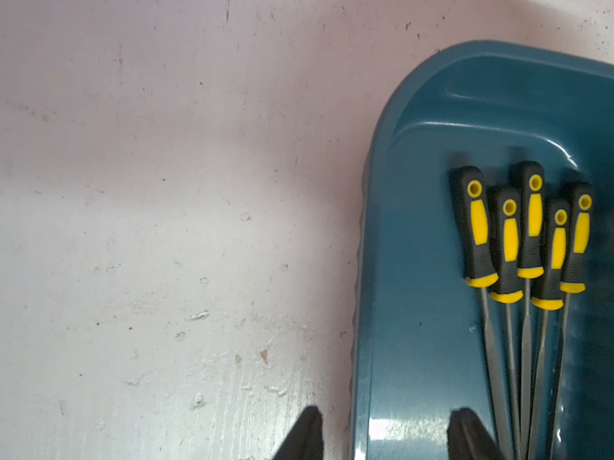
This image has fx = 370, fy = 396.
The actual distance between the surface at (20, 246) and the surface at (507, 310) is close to 22.9 cm.
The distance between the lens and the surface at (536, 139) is 19.1 cm.
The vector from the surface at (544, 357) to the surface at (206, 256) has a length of 19.5 cm.
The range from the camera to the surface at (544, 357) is 19.9 cm.
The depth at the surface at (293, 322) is 18.9 cm.
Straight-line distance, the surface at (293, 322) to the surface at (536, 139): 16.4 cm.
